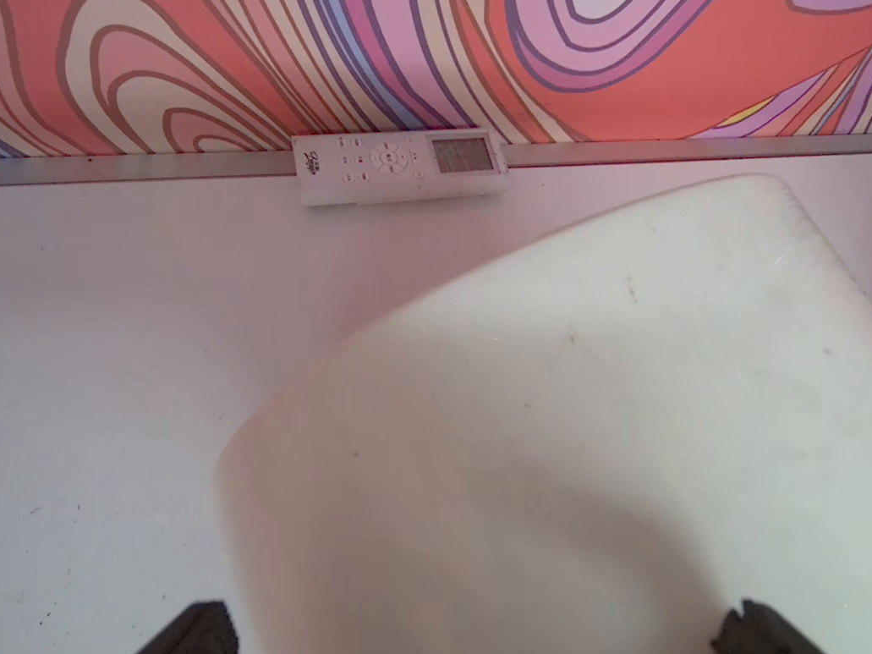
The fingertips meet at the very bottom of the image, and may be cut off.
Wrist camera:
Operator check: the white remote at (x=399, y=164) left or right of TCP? Left
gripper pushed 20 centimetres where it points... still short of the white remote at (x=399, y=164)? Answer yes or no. Yes
